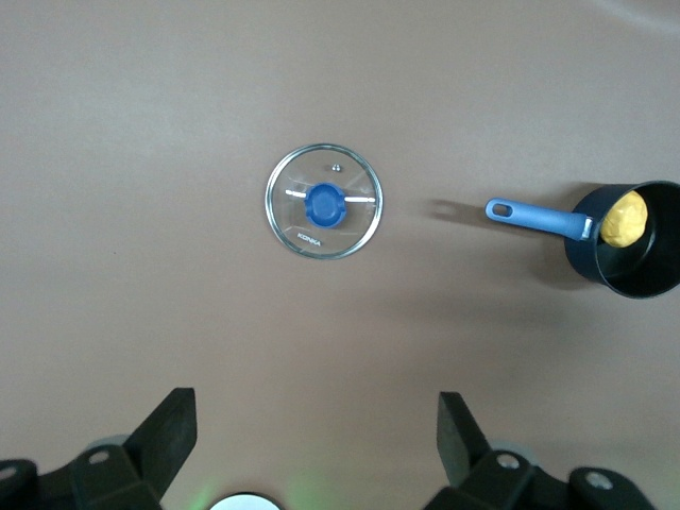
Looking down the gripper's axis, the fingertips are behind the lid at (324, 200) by 403 millimetres.
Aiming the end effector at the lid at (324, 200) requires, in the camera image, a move up.
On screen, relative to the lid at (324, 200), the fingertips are lower.
